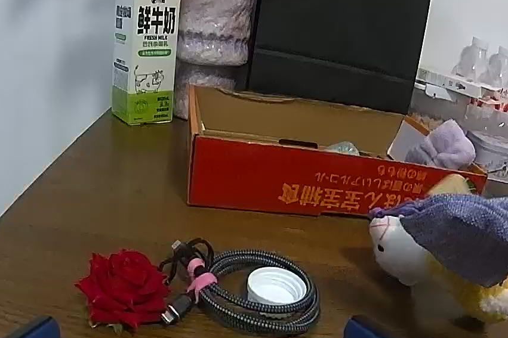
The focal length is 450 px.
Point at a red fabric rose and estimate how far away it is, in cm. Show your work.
Location: (123, 287)
Edges: (82, 278), (166, 299)
Size in the image = sqrt((166 - 82)**2 + (299 - 278)**2) = 87 px
True size ~ 5.5 cm
Distance = focal length * true size / size in the image = 450 * 5.5 / 87 = 28.4 cm
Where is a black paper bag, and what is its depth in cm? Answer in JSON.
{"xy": [342, 4], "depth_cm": 57.7}
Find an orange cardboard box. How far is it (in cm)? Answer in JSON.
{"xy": [256, 155], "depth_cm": 39.9}
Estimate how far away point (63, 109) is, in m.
0.808
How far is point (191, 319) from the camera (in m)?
0.285
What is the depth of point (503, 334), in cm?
29.2
